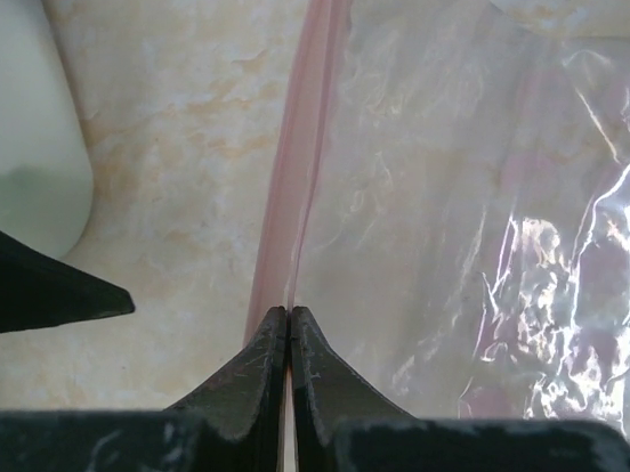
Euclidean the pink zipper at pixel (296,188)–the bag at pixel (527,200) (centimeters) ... 13
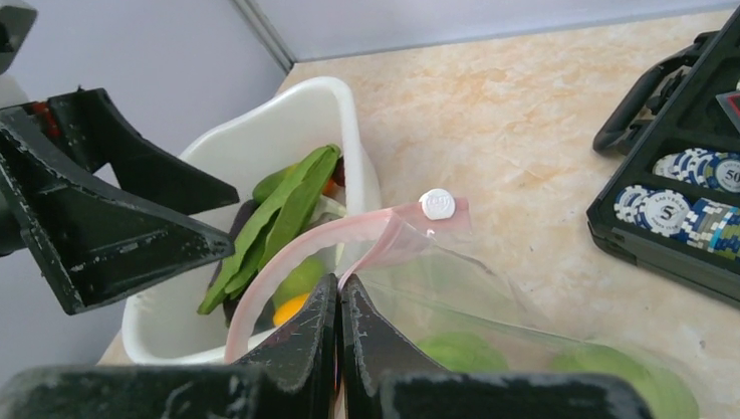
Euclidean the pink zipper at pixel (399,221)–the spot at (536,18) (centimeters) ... 58
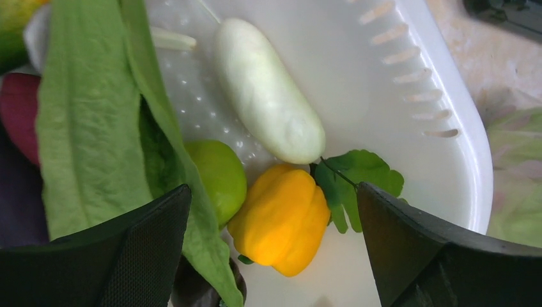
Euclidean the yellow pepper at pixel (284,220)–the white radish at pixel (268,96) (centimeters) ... 9
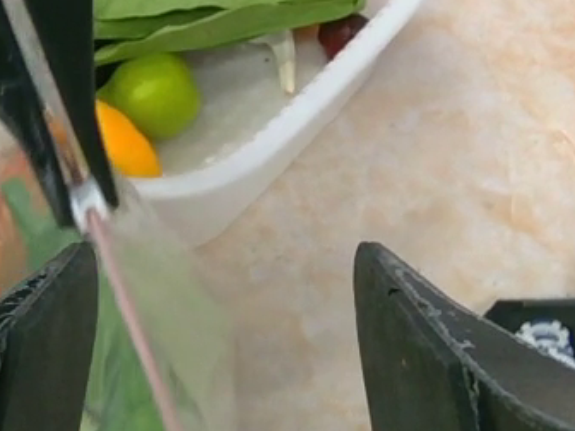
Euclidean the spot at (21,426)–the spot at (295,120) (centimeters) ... 35
